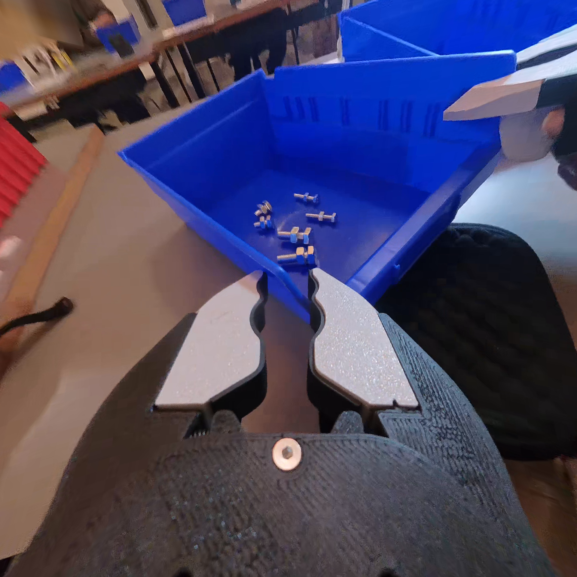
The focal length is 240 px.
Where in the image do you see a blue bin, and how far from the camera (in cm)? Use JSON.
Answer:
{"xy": [203, 175], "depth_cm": 31.0}

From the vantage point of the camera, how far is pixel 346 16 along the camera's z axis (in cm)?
37.4

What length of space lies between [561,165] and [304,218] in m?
0.21

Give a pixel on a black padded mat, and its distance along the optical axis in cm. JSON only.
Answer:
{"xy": [468, 328], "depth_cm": 17.3}

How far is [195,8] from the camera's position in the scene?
1282 mm

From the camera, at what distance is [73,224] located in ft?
1.29

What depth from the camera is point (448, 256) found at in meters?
0.20

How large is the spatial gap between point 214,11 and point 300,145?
1.71 m

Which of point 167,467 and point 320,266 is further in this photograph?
point 320,266

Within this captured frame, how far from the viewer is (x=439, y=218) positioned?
0.519 ft

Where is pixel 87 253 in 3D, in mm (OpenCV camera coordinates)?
(-286, -50, 344)

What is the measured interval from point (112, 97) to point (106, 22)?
2.299 feet

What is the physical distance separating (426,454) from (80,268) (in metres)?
0.42

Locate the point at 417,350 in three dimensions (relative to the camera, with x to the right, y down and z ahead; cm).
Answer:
(4.2, 2.0, 7.9)

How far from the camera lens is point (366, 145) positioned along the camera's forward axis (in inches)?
10.20

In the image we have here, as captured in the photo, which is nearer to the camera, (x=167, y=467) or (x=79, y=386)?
(x=167, y=467)

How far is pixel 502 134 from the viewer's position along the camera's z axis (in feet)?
0.57

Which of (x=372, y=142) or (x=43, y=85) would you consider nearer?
(x=372, y=142)

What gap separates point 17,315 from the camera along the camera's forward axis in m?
0.29
